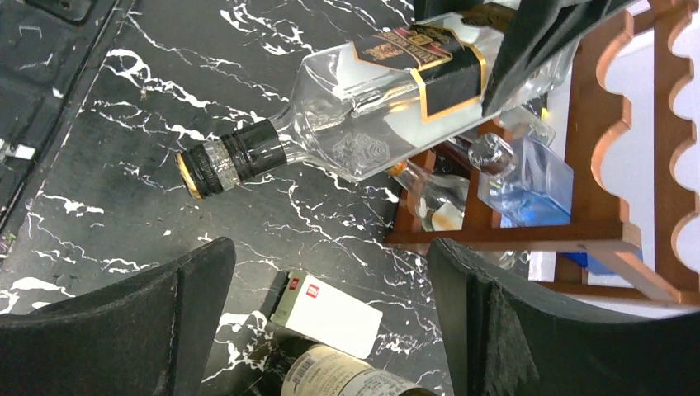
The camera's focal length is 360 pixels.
Operator: If the goal is to get the rack at 583,148 nearer the photo's vertical midline, should I tap its left or right side?
a. right
b. left
Robot: a
Operator: Which is safer from a crop that removes the bottom part of the photo, the wine bottle at 380,91 or the labelled bottle at 355,375?
a. the labelled bottle
b. the wine bottle
Robot: b
Operator: Say the rack at 583,148 is blown leftward. Does it drift toward the middle or the edge of the image?
a. the middle
b. the edge
Robot: a
Operator: Sorting the white card at 330,313 and the labelled bottle at 355,375 by pixel row counted from the top, largest first, which ends up first in the list: the white card at 330,313 or the labelled bottle at 355,375?
a. the labelled bottle
b. the white card
Robot: a
